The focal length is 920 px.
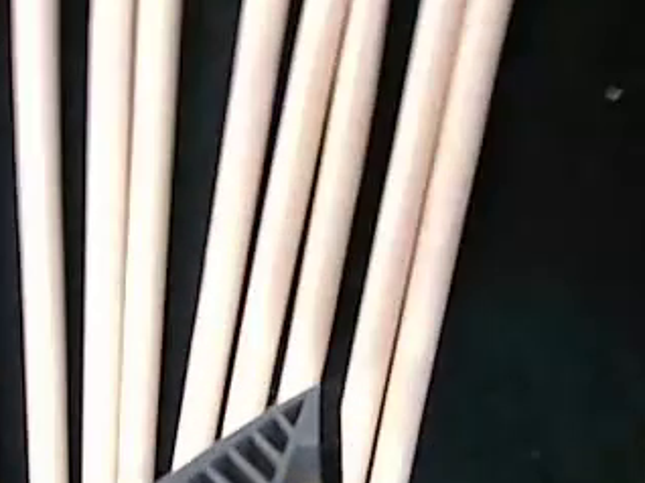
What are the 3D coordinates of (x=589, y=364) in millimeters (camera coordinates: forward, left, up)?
(131, -39, -18)

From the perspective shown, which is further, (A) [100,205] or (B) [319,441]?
(A) [100,205]

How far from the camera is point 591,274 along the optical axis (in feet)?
0.420

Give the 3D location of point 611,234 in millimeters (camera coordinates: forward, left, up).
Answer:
(126, -40, 1)

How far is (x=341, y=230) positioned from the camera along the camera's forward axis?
5.17 inches

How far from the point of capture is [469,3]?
0.122 m

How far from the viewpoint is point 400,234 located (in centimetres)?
12.9

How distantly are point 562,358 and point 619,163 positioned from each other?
1.14 inches

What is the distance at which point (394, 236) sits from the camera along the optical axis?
129 mm

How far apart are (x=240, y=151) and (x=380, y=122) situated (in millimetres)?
20

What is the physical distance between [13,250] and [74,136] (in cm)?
2.1

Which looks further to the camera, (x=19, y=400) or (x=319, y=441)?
(x=19, y=400)

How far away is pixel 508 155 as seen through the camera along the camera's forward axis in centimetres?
12.7

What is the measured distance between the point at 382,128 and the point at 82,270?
0.051 m

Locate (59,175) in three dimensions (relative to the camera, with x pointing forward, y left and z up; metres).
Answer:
(0.140, 0.039, 0.010)

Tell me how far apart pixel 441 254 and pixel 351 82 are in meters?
0.027

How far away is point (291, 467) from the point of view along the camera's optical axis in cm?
10.9

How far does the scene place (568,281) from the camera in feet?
0.423

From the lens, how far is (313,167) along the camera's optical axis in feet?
0.433
